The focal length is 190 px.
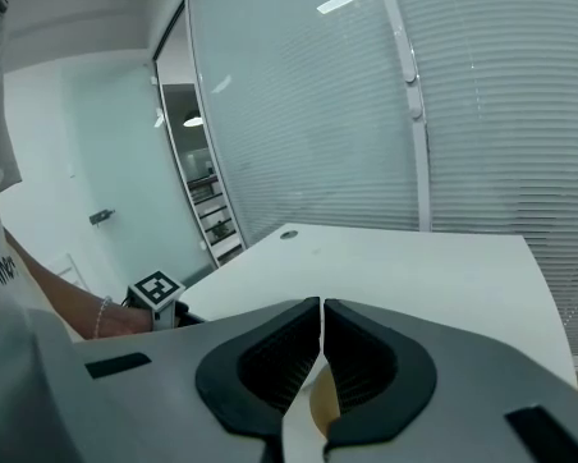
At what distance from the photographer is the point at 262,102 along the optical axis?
713 mm

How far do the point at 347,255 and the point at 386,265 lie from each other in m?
0.114

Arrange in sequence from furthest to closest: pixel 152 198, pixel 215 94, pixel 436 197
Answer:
1. pixel 152 198
2. pixel 215 94
3. pixel 436 197

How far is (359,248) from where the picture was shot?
1.658 feet

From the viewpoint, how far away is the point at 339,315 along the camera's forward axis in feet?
0.298

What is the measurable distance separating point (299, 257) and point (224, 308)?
238 millimetres

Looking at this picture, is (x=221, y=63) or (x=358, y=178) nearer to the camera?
(x=358, y=178)

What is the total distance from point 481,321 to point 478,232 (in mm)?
353

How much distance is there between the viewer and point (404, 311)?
0.292m

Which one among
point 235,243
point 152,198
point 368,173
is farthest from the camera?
point 235,243

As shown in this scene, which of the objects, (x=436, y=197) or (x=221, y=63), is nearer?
(x=436, y=197)

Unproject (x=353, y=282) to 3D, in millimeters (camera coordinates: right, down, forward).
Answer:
(137, 113, 402)

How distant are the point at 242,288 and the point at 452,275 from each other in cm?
48.6

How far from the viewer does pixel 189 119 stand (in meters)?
2.068

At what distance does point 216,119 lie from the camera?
0.966 meters

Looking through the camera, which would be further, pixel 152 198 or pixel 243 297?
pixel 152 198

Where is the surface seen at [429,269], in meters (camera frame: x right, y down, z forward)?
(0.292, 0.090, 0.346)

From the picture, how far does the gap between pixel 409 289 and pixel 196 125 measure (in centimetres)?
273.5

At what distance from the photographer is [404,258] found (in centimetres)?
40.6

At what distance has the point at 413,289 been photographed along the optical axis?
321mm

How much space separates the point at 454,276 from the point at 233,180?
1.109m

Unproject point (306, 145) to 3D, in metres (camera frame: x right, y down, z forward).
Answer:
(0.059, -0.325, 0.679)

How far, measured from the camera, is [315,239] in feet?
2.042
